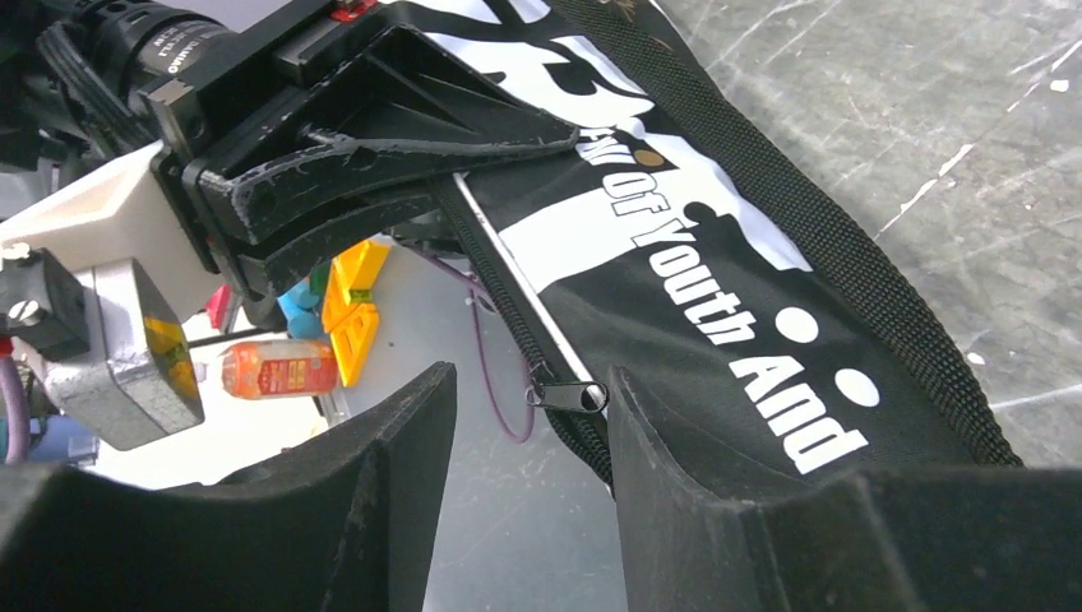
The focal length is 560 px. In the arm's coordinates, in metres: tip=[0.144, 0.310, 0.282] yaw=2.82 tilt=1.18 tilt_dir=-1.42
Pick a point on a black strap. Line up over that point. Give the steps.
Black strap: pixel (840, 249)
Going straight down, the gripper lands at: (541, 372)
Gap right in the image ≈ 0.046 m
Gap up in the image ≈ 0.040 m
Image right, in the arm's axes = (cos(yaw), sin(yaw)) = (cos(2.82), sin(2.82)) = (-0.949, 0.316)
Image up, in the arm's axes = (-sin(yaw), cos(yaw)) = (-0.316, -0.949)
Move = gap right * image right + gap up * image up = 0.046 * (-0.949, 0.316) + 0.040 * (-0.316, -0.949) = (-0.056, -0.023) m
New position = tip + move = (0.144, 0.310) + (-0.056, -0.023) = (0.088, 0.287) m
Distance to move = sqrt((-0.056)^2 + (-0.023)^2) = 0.061 m
Lined up already (within 0.02 m)? 0.061 >= 0.02, so no
